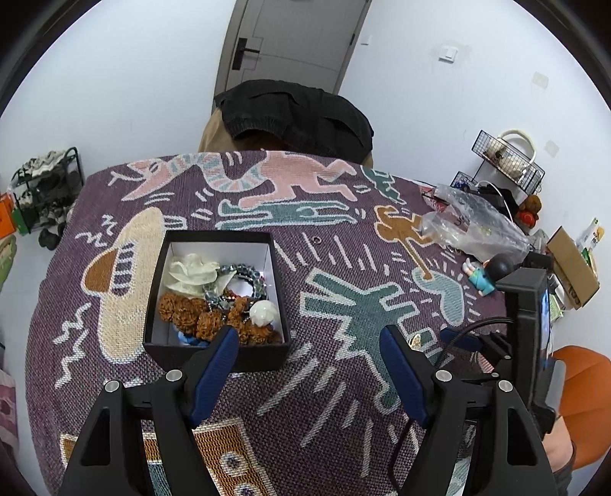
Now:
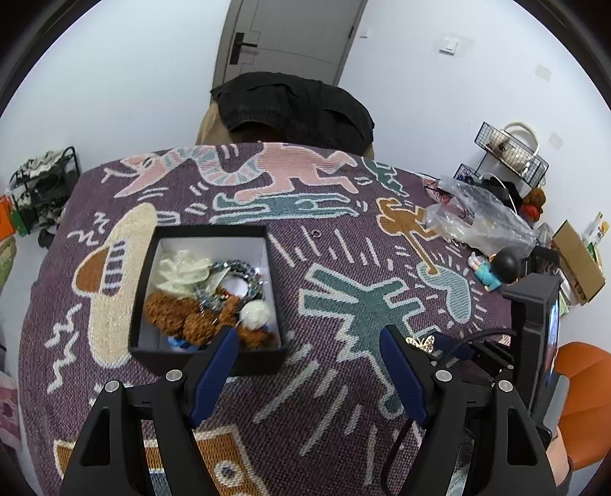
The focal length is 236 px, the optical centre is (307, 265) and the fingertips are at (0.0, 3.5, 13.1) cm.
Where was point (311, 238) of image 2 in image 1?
[311, 244]
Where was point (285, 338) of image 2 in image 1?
[288, 337]
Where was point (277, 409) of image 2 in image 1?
[279, 402]
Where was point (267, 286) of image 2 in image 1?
[271, 289]
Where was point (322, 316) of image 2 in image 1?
[321, 318]
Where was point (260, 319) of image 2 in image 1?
[267, 317]
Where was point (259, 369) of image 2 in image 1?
[262, 365]
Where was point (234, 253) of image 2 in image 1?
[239, 257]
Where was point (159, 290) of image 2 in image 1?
[170, 290]
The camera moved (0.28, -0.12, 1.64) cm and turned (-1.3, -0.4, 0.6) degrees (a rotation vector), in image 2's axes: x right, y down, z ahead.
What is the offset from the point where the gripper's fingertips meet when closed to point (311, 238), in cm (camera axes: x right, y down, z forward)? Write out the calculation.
Same point in image 1: (311, 244)
Lens distortion: small
Without the rotation = (311, 244) rotated by (1.3, 0.4, -0.6) degrees = (312, 239)
Disparity in x = 312 − 311 = 1 px, too small to triangulate
Depth ≈ 29.9 cm
Right of the camera = (x − centre x) × depth ÷ focal length = (311 − 307) × 29.9 ÷ 236 = 0.5 cm
Down from the camera = (y − centre y) × depth ÷ focal length = (238 − 265) × 29.9 ÷ 236 = -3.4 cm
From the fingertips = (right, down, depth) − fingertips = (0.5, -3.4, 29.9) − (0.0, 3.5, 13.1) = (0.5, -6.9, 16.8) cm
Between the fingers? no
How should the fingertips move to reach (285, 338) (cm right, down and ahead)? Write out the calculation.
Same point in image 1: (288, 337)
Lens distortion: small
Without the rotation = (288, 337) rotated by (1.3, 0.4, -0.6) degrees = (290, 331)
Disparity in y = 331 − 338 = -7 px, too small to triangulate
Depth ≈ 14.2 cm
Right of the camera ≈ -1.4 cm
Down from the camera ≈ 4.6 cm
From the fingertips = (right, down, depth) − fingertips = (-1.4, 4.6, 14.2) − (0.0, 3.5, 13.1) = (-1.4, 1.1, 1.1) cm
Between the fingers? maybe
